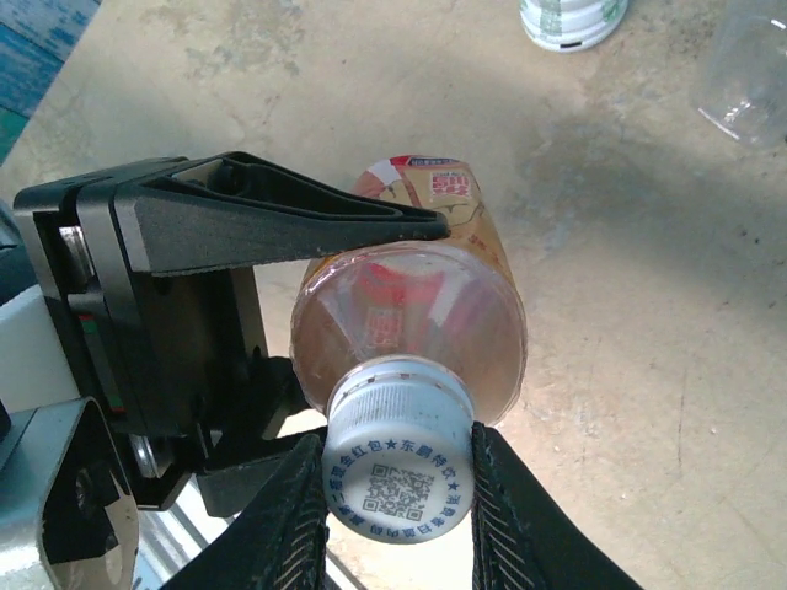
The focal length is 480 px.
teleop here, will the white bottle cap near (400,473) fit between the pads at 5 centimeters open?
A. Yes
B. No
A

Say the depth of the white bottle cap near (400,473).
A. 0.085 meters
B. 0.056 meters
A

